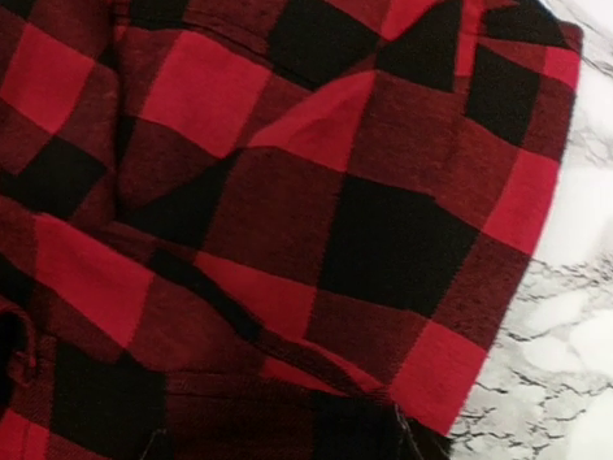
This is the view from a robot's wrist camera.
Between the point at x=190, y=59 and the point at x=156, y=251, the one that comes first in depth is the point at x=156, y=251.
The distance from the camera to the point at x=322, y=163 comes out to 145 mm.
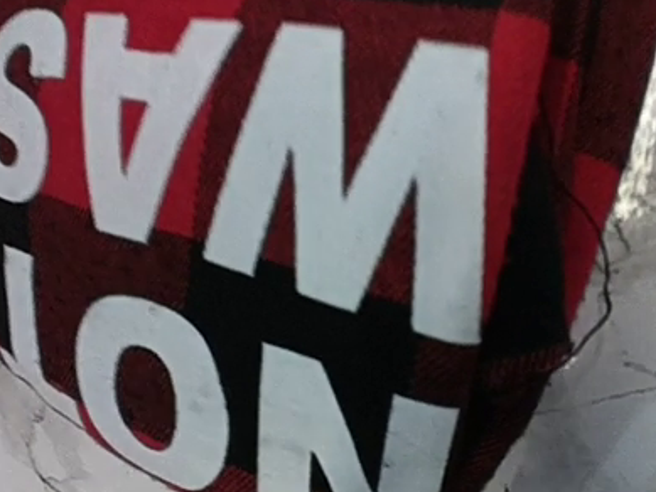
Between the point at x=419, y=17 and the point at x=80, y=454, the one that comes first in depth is the point at x=419, y=17.
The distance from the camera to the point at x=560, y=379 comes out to 98 mm.
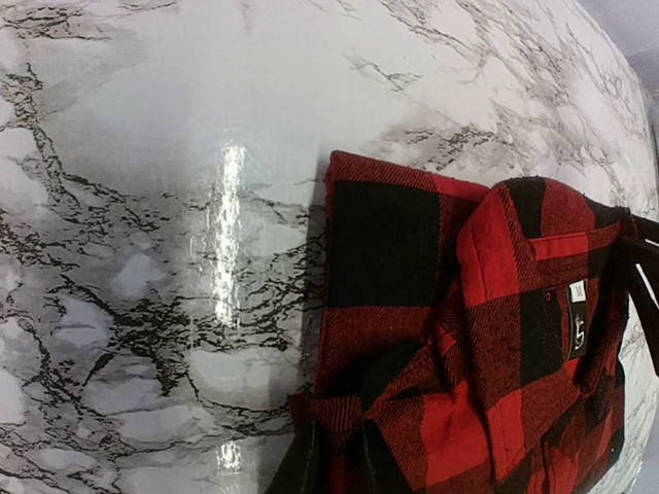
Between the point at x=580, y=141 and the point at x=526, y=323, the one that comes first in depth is the point at x=526, y=323.
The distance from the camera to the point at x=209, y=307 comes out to 103 mm.
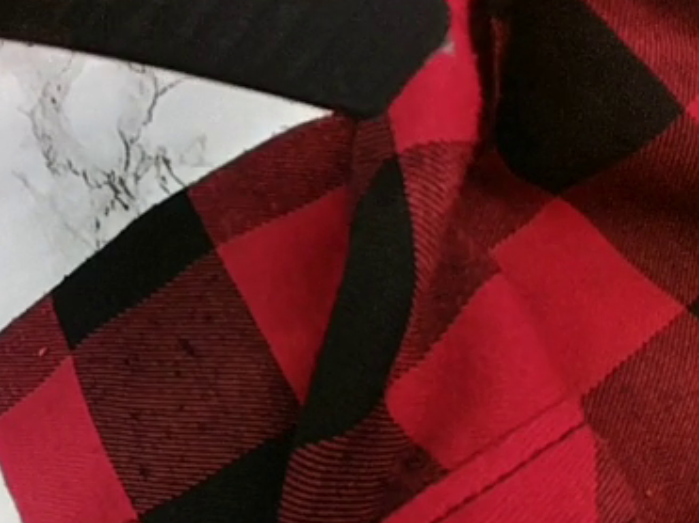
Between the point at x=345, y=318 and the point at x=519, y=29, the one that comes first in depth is the point at x=345, y=318.
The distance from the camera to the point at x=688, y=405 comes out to 115 mm.
